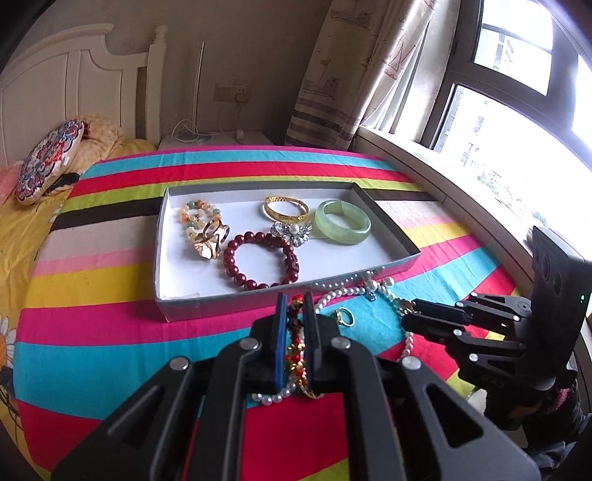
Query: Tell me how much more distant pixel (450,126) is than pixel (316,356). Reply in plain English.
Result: About 0.696 m.
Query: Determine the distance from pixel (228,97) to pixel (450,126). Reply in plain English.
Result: Roughly 1.048 m.
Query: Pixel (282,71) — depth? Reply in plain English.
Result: The depth is 0.885 m.
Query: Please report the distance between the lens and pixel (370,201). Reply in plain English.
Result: The depth is 0.330 m.
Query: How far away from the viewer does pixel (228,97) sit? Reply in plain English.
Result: About 0.881 m from the camera.
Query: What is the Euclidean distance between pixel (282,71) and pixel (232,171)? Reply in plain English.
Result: Just about 0.884 m.
